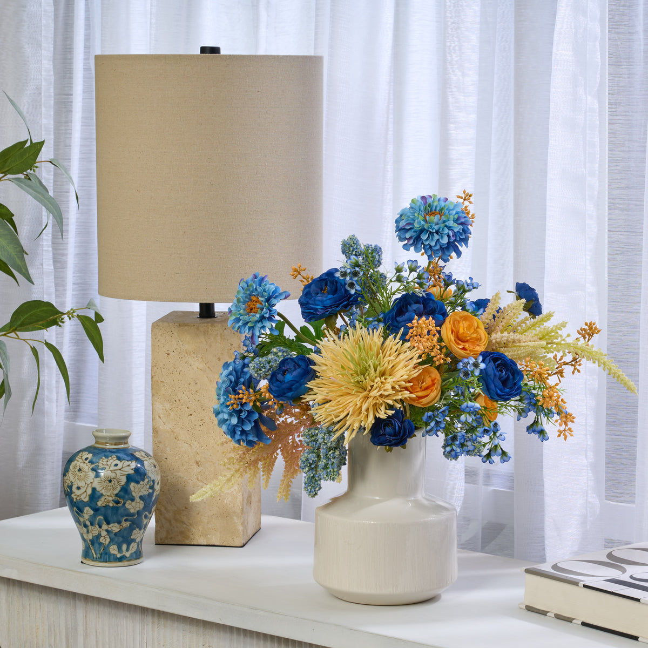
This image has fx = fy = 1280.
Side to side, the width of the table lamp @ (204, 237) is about 0.3 metres.
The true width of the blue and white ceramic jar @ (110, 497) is 0.1 metres.
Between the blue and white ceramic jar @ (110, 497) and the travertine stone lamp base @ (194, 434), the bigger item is the travertine stone lamp base.
